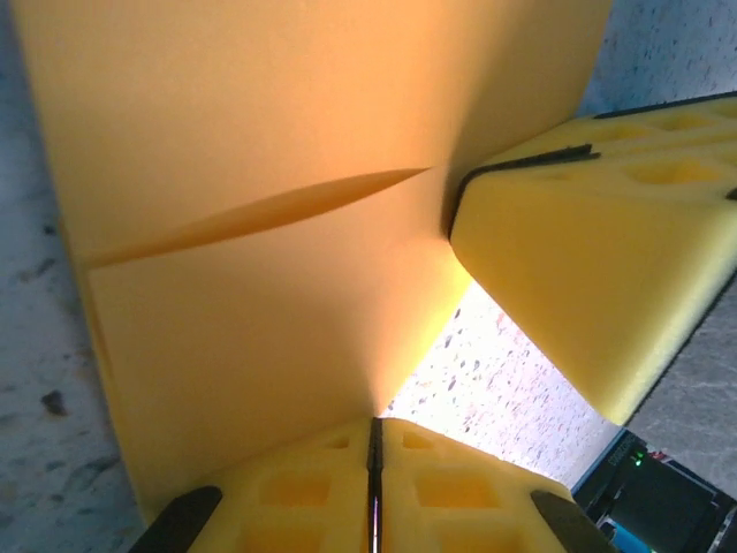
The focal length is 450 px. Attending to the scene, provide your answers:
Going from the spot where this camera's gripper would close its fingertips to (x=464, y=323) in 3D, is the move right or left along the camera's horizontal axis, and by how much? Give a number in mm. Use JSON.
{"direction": "right", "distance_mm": 21}

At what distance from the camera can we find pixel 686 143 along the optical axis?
0.072m

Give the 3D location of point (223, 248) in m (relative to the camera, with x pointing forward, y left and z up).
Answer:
(0.054, 0.017, 0.003)

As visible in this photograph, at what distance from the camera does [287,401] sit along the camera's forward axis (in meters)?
0.072

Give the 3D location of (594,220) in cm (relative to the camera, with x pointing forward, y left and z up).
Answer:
(6.0, -3.1, 0.7)

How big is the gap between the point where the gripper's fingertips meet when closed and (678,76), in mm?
138

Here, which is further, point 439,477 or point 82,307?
point 439,477

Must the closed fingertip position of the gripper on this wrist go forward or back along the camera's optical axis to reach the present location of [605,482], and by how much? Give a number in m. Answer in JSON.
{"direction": "forward", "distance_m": 0.254}

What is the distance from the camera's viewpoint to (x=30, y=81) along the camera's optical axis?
0.037 meters

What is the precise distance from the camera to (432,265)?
8.5 centimetres

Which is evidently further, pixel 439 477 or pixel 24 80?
pixel 439 477

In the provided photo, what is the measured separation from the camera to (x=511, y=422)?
0.519ft

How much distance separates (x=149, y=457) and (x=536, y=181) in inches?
2.61

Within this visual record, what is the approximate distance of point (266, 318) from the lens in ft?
0.204

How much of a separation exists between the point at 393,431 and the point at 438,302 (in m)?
0.027

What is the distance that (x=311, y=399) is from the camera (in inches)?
3.00

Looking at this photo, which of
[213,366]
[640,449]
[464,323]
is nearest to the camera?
[213,366]

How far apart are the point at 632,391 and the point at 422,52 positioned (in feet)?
0.183

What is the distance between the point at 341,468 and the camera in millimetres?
68

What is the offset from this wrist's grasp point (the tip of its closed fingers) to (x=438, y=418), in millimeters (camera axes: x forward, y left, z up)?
(23, -17, -3)

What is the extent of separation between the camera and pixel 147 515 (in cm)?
6.2

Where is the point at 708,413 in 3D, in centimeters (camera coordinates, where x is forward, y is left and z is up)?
(6.2, -4.8, -1.9)

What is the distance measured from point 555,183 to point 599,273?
1.4 centimetres

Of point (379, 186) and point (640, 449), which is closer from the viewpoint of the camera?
point (379, 186)

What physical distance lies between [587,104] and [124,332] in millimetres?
104

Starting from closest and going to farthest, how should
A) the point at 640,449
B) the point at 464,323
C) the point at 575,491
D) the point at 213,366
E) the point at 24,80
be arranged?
the point at 24,80 < the point at 213,366 < the point at 464,323 < the point at 575,491 < the point at 640,449

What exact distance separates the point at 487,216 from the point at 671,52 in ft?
0.318
